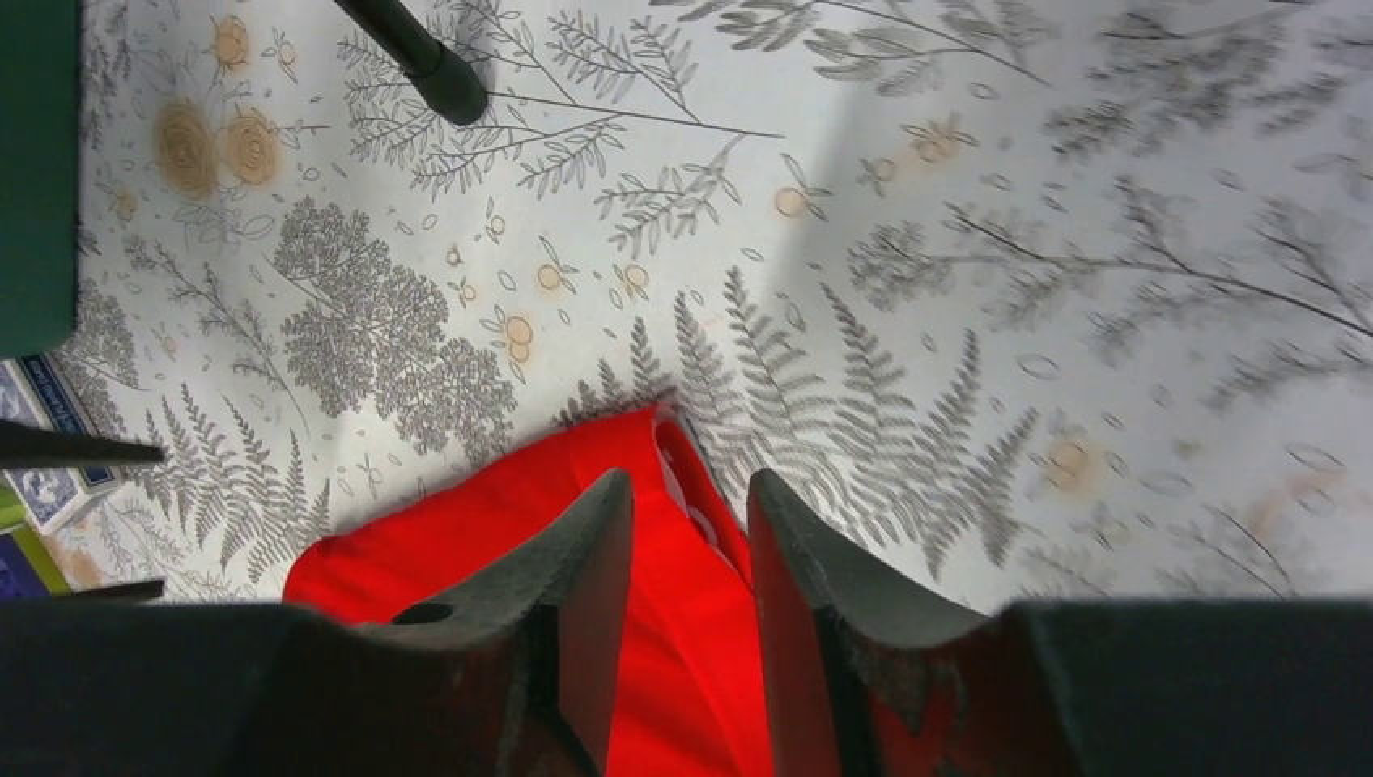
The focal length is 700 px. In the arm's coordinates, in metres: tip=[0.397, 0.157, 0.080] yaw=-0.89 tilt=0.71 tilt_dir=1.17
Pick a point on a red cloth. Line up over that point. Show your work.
Red cloth: pixel (688, 729)
Spot straight below the gripper: (788, 394)
Error right in the image: about -0.031 m
Error up in the image: about -0.129 m
Image right, in the arm's axes = (cos(yaw), sin(yaw)) = (cos(-0.89), sin(-0.89)) = (0.629, -0.777)
Image up, in the arm's axes = (-sin(yaw), cos(yaw)) = (0.777, 0.629)
Move = error right * image right + error up * image up = -0.031 * (0.629, -0.777) + (-0.129) * (0.777, 0.629) = (-0.120, -0.057) m
Target = tip + move = (0.397, 0.157) + (-0.120, -0.057) = (0.277, 0.100) m
Distance to move = sqrt((-0.120)^2 + (-0.057)^2) = 0.133 m
Lined up before the move (within 0.02 m)? 0.133 >= 0.02, so no
